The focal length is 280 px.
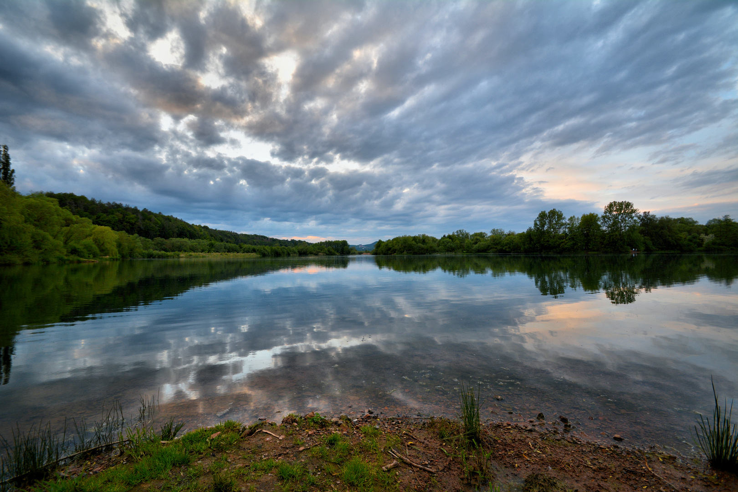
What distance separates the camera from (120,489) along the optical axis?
140 inches

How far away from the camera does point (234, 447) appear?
462 cm

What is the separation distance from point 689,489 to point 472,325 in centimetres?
919

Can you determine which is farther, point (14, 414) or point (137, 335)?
point (137, 335)

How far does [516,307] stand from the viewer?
1650cm

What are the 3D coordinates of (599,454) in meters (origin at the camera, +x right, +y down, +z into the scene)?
(3.62, 3.28, 4.39)

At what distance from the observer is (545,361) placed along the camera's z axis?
852 centimetres

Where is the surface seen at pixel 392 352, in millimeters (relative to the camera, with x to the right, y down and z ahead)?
(789, 3664, 9578)

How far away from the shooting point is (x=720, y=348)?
9359mm

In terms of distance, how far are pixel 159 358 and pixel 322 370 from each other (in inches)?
230

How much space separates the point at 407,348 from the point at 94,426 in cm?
816

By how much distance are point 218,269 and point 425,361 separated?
6052 cm

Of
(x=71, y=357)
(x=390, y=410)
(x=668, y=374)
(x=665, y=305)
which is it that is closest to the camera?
(x=390, y=410)

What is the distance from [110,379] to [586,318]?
62.1ft

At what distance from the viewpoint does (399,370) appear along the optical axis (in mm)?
8109

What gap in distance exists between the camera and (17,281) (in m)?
30.9

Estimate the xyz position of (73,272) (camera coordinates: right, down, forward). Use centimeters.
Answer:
(-4823, 428, 4559)

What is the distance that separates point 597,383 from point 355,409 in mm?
6131

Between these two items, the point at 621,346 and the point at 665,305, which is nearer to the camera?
the point at 621,346

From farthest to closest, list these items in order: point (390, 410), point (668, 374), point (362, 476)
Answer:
point (668, 374)
point (390, 410)
point (362, 476)

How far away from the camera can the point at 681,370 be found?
25.5 feet

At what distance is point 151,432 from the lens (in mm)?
4926

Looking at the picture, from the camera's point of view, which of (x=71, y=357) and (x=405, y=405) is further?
(x=71, y=357)
